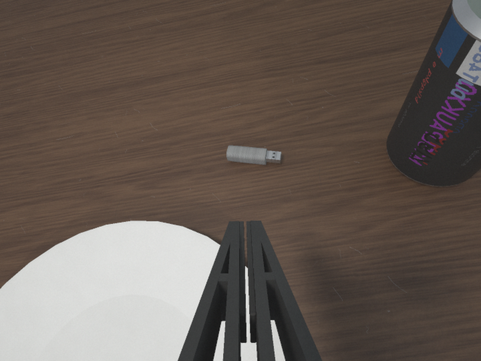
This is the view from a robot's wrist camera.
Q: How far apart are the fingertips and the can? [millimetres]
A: Approx. 139 mm
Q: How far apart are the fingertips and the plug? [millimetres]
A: Approx. 150 mm
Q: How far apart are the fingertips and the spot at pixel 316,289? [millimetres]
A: Approx. 126 mm
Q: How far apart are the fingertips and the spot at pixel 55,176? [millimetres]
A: Approx. 255 mm
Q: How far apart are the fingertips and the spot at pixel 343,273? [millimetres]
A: Approx. 132 mm
